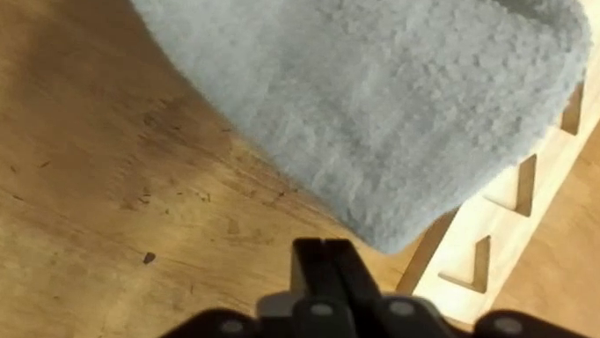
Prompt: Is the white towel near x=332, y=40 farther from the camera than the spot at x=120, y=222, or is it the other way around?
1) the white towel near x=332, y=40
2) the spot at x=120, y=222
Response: 2

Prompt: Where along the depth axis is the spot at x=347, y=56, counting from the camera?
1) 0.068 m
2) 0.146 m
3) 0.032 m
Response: 2

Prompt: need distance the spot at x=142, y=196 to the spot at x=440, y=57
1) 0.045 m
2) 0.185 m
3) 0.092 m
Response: 2

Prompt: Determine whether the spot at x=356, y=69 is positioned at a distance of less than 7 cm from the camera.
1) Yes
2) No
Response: 2

